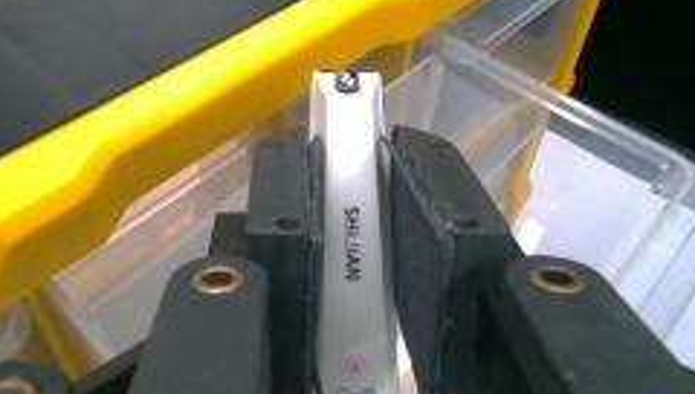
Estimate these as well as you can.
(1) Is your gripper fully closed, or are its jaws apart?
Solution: Partly open, around an object.
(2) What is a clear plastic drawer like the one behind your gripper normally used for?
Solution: It is normally used for storing and sorting small items.
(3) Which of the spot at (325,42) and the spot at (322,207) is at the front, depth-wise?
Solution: the spot at (322,207)
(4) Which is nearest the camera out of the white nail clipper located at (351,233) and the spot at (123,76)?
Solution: the white nail clipper located at (351,233)
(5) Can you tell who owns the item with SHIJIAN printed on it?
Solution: No, I can't tell who owns it from this photo.
